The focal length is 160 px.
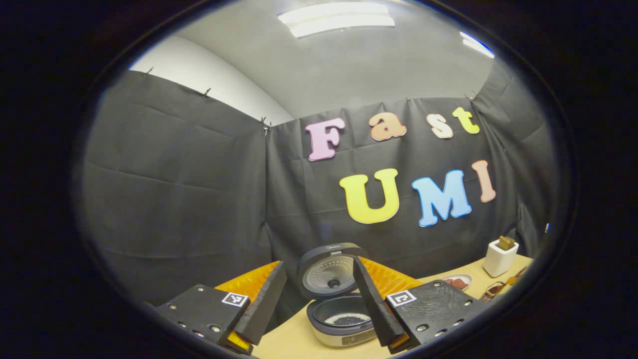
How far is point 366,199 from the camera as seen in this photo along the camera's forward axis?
896 mm

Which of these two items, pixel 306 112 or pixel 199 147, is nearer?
pixel 199 147

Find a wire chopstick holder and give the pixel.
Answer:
[493,290]

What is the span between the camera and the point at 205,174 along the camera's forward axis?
745mm

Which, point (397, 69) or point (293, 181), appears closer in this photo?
point (293, 181)

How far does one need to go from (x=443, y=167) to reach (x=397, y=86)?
221.7cm

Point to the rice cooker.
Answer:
(341, 321)

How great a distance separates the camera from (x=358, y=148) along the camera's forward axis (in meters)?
1.033

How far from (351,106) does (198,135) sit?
1171mm

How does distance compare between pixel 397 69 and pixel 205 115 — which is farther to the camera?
pixel 397 69

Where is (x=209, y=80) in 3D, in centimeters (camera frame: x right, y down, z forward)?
(-133.8, -140.1, 119.9)

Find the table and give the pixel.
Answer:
(294, 339)

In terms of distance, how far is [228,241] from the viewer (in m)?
0.742

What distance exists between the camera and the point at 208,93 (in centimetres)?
82.1

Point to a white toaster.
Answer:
(500, 258)

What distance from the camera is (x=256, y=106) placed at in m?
2.082

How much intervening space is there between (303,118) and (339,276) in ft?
4.378

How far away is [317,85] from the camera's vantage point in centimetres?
228.4

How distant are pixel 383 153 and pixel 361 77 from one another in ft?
6.701

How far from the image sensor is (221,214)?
2.537 ft

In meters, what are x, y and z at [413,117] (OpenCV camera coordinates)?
(0.713, -0.542, 0.950)
